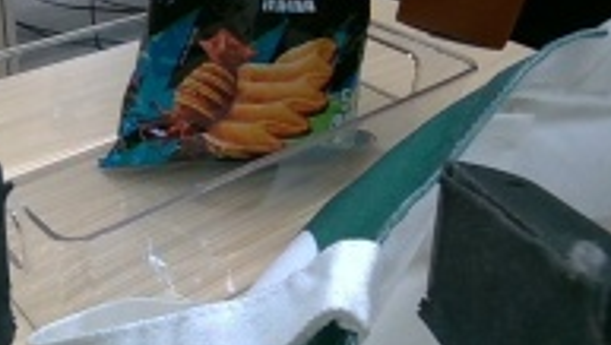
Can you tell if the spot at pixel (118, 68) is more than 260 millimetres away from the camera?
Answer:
yes
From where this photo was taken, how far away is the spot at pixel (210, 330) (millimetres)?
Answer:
170 millimetres
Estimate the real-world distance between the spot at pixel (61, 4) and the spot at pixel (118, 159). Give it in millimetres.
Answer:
1884 millimetres
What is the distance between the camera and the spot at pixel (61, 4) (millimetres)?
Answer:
2066 millimetres
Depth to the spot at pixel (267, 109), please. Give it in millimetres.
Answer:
371 millimetres
